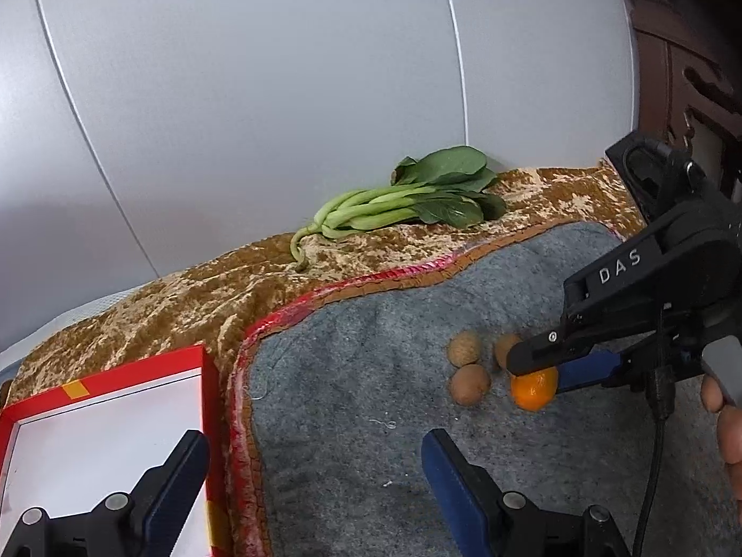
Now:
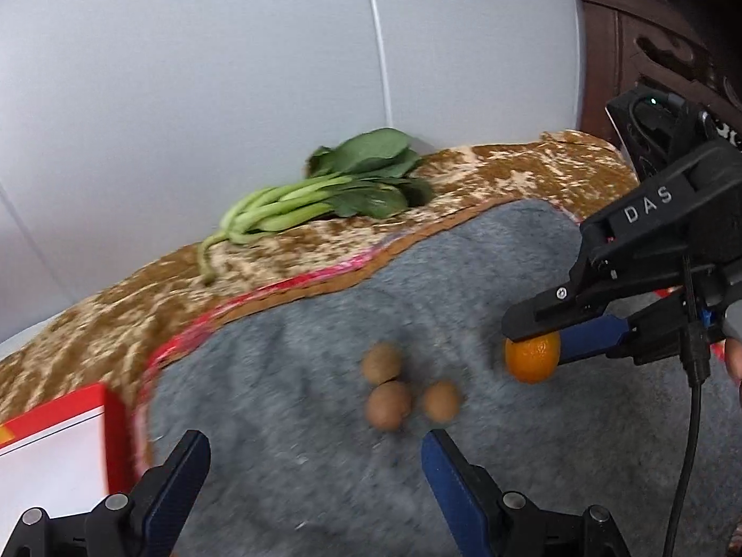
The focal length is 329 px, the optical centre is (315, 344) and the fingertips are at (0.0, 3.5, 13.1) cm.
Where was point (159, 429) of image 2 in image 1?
[260, 390]
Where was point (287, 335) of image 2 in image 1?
[382, 319]
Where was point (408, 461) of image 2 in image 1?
[483, 433]
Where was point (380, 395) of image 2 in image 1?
[462, 376]
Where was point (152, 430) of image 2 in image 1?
[252, 391]
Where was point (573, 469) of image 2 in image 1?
[615, 454]
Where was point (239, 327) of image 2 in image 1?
[338, 308]
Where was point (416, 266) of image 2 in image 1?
[492, 271]
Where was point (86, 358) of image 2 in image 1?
[176, 326]
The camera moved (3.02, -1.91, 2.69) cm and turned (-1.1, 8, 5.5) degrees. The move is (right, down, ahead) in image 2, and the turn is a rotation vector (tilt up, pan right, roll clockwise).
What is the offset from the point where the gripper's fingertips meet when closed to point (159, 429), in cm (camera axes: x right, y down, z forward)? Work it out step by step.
In image 1: (260, 390)
Lens distortion: too large to triangulate
Depth ≈ 17.2 cm
Right of the camera ≈ -9.0 cm
Down from the camera ≈ 4.9 cm
Offset = (right, down, depth) − fingertips = (-9.0, 4.9, 17.2) − (0.0, 3.5, 13.1) = (-9.0, 1.4, 4.1) cm
Between the fingers? no
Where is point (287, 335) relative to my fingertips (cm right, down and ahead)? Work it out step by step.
In image 1: (382, 319)
Lens distortion: small
With the camera's turn undone = (382, 319) rotated by (1.1, -8, -5.5) degrees = (332, 309)
Shift in x = 332 − 287 = 45 px
Pixels from centre = 332 − 315 = 17 px
Depth = (focal length × move right − pixels from centre × move ahead) / shift = (329 × 3.02 − 17 × 2.69) / 45 = (993.58 − 45.73) / 45 = 947.85 / 45 = 21.1 cm
Right of the camera = (x − centre x) × depth / focal length = (287 − 315) × 21.1 / 329 = -1.8 cm
Down from the camera = (y − centre y) × depth / focal length = (335 − 344) × 21.1 / 329 = -0.6 cm
Offset = (right, down, depth) − fingertips = (-1.8, -0.6, 21.1) − (0.0, 3.5, 13.1) = (-1.8, -4.1, 8.0) cm
Between the fingers? no
